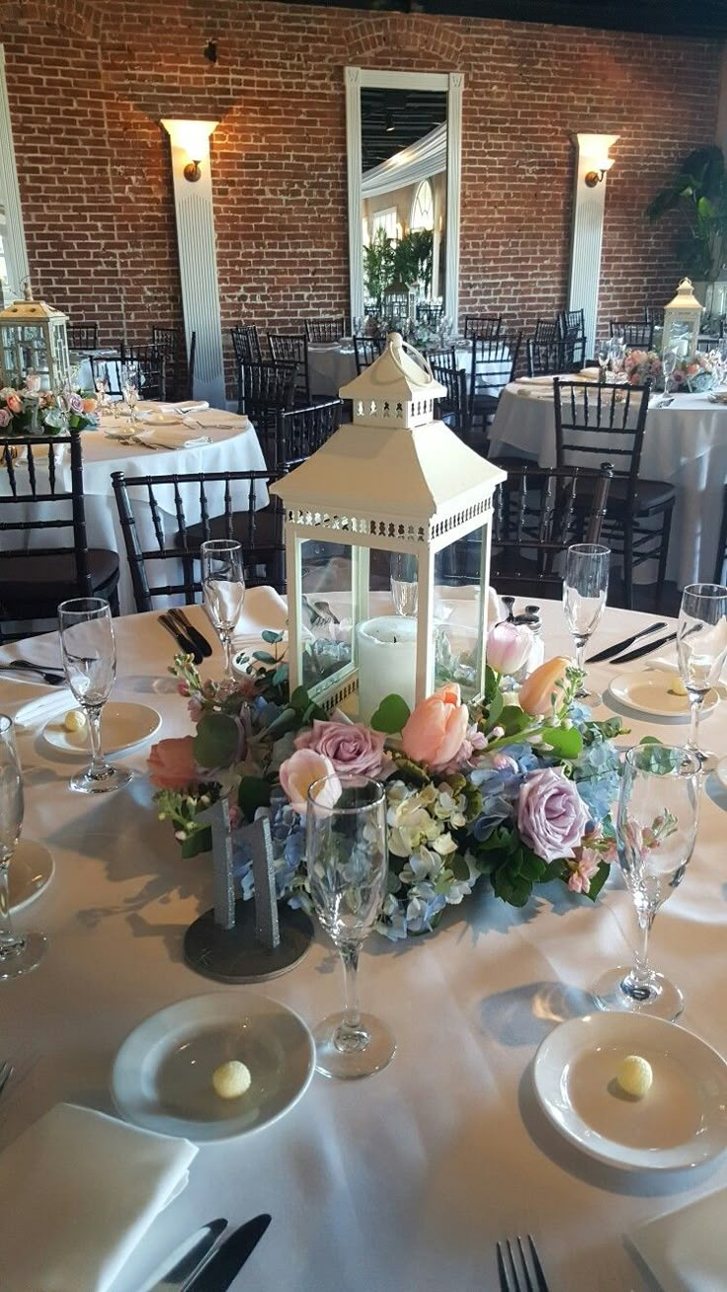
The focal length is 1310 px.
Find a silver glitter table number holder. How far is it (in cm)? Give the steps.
Location: (240, 920)
Edge pixels: (225, 798), (252, 981)
Apparent span = sqrt((252 - 225)^2 + (981 - 798)^2) = 185 px
Real span ≈ 15.9 cm
Distance = focal length * real span / apparent span = 1310 * 15.9 / 185 = 112.6 cm
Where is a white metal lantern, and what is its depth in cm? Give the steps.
Location: (383, 533)
Edge pixels: (364, 720), (399, 336)
Apparent span = sqrt((399 - 364)^2 + (720 - 336)^2) = 386 px
Real span ≈ 35.4 cm
Distance = focal length * real span / apparent span = 1310 * 35.4 / 386 = 120.1 cm
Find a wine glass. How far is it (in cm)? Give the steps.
Location: (348, 910)
Edge pixels: (345, 775), (353, 1075)
Apparent span = sqrt((353 - 345)^2 + (1075 - 775)^2) = 300 px
Real span ≈ 22.6 cm
Distance = focal length * real span / apparent span = 1310 * 22.6 / 300 = 98.7 cm
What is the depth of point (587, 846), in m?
1.162
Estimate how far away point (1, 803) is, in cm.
110.3
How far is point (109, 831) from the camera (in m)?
1.328
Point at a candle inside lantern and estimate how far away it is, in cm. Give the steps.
Location: (386, 662)
Edge pixels: (368, 721), (394, 615)
Apparent span = sqrt((394 - 368)^2 + (721 - 615)^2) = 109 px
Real span ≈ 10.4 cm
Distance = focal length * real span / apparent span = 1310 * 10.4 / 109 = 125.0 cm
